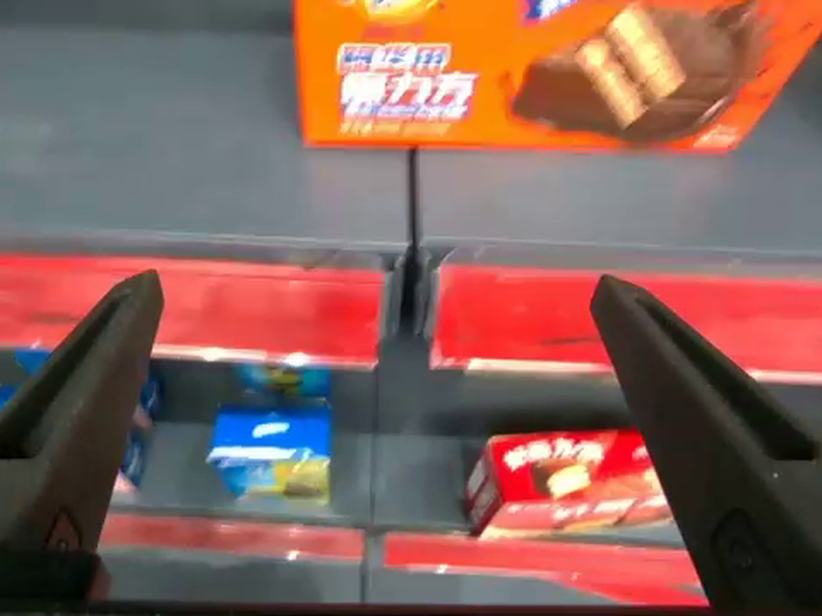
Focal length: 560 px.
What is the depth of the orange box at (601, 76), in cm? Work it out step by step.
True size ≈ 17.9 cm
Opposite edges: (298, 76), (788, 76)
Size in pixels = 788 - 298 = 490 px
Distance = focal length × true size / size in pixels = 560 × 17.9 / 490 = 20.5 cm
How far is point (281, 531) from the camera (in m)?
0.56
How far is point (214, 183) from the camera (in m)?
0.23
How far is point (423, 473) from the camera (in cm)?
57.2
